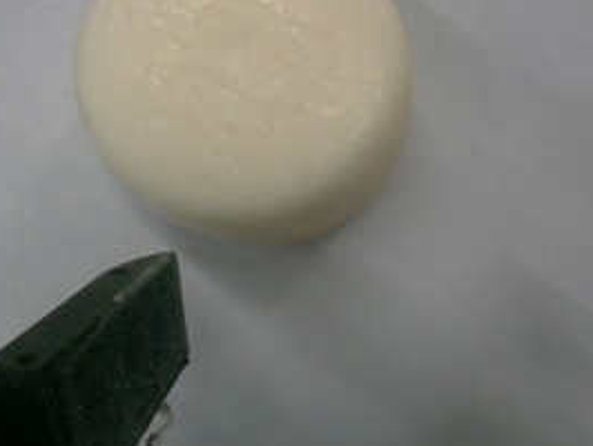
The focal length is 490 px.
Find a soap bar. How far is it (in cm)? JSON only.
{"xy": [246, 101], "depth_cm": 8.5}
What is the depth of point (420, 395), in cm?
11.3
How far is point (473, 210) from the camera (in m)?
0.12
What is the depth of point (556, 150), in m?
0.12
